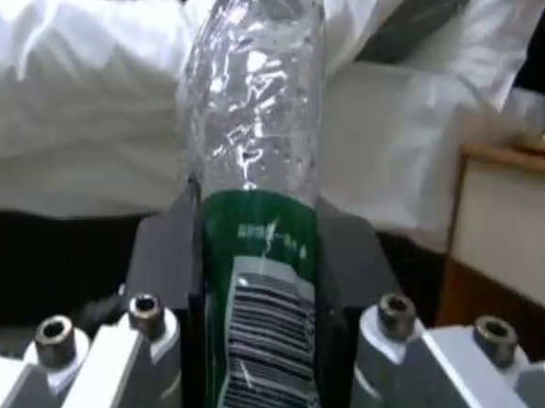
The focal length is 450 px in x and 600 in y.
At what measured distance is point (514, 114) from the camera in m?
0.864

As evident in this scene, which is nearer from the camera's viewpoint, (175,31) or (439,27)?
(175,31)

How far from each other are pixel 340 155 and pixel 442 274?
12.10 inches

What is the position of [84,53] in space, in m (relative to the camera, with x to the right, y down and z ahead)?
(-0.224, -0.135, 0.520)

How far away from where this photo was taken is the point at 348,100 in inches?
28.61

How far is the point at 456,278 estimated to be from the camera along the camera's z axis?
880 millimetres

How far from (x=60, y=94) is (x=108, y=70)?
60 mm

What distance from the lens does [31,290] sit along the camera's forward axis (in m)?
0.576

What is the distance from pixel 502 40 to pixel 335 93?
0.385 meters

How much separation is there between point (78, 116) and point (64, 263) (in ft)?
0.521

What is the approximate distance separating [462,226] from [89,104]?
0.638 metres

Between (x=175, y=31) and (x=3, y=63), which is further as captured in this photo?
(x=175, y=31)

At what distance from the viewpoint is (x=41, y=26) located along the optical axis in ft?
1.661

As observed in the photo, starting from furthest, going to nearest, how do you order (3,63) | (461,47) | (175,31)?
(461,47) > (175,31) > (3,63)

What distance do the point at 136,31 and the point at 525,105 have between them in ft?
2.331

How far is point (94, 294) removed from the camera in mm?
613

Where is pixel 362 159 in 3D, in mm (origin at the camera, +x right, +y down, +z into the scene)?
(140, -53, 755)

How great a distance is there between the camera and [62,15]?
52.2cm

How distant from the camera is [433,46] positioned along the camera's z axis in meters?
0.914

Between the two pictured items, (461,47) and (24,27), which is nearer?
(24,27)

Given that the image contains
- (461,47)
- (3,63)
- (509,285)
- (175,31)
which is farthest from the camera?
(461,47)

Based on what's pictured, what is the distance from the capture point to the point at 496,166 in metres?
0.776

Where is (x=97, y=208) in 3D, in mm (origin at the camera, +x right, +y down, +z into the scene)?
(-236, 4, 586)
